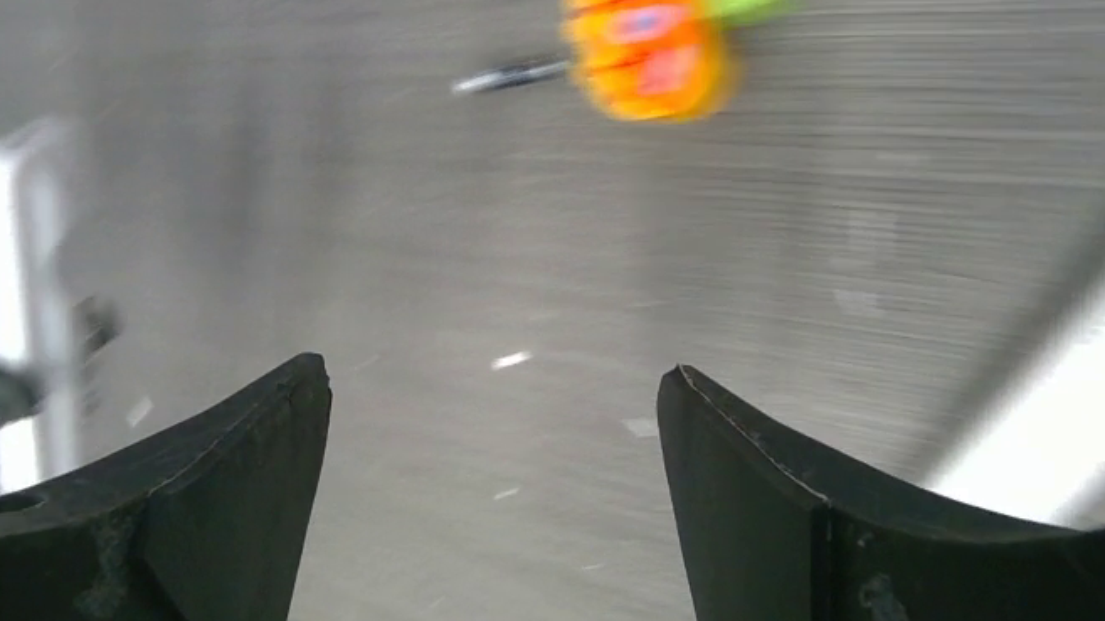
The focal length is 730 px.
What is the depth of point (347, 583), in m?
0.40
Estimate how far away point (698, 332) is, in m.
0.28
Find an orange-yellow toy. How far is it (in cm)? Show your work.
Location: (653, 74)
Edges: (574, 51), (709, 10)
Size in pixels = sqrt((709 - 574)^2 + (51 - 10)^2) = 141 px
True size: about 4.7 cm
Depth = focal length * true size / size in pixels = 730 * 4.7 / 141 = 24.3 cm
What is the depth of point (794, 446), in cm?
9.5
